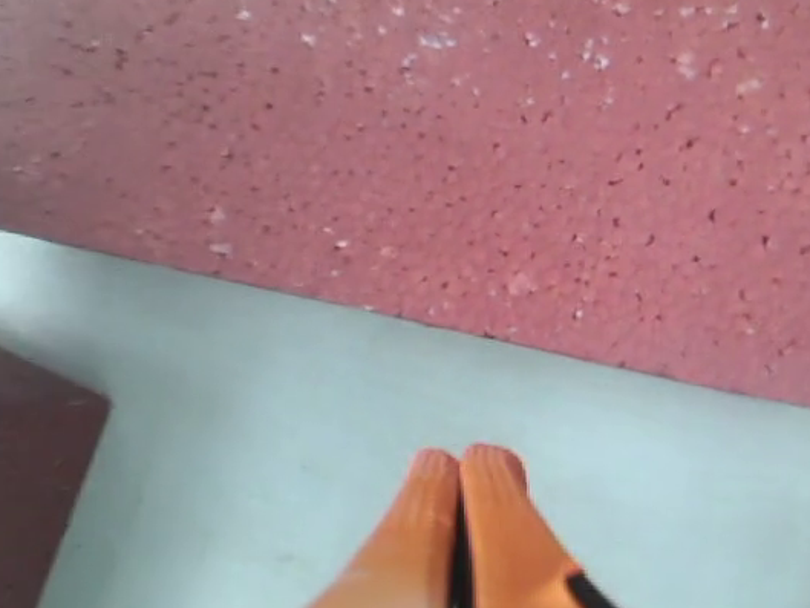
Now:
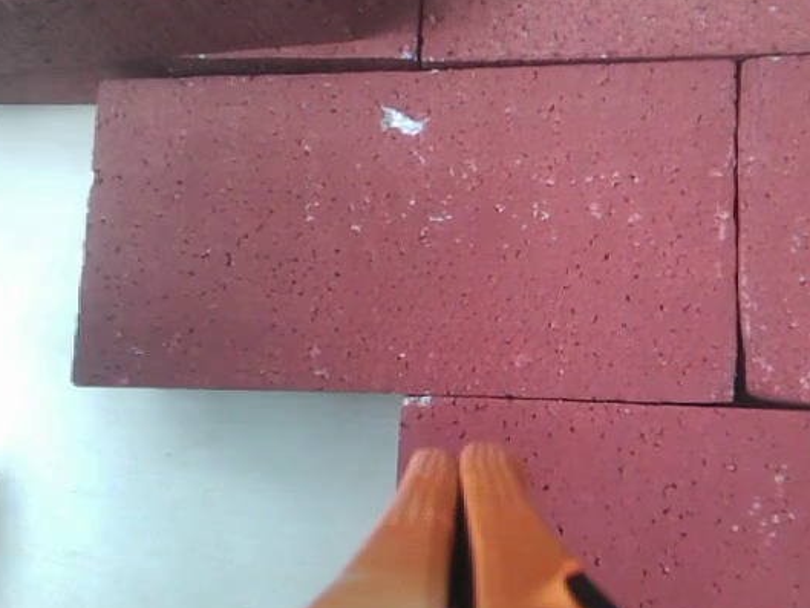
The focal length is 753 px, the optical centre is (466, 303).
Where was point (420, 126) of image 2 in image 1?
out of view
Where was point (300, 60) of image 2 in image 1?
out of view
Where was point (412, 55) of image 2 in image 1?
out of view
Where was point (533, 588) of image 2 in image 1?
on the gripper
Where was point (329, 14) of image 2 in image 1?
out of view
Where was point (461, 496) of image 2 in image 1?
on the gripper
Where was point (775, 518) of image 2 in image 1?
out of view
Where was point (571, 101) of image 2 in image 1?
out of view
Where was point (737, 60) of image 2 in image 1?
out of view
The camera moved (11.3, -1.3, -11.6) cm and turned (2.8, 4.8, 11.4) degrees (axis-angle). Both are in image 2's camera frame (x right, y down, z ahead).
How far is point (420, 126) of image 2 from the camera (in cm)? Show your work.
In image 1: out of view, so can't triangulate
Depth by eye ~ 27.5 cm
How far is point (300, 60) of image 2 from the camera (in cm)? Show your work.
In image 1: out of view, so can't triangulate
Depth by eye ~ 28.3 cm
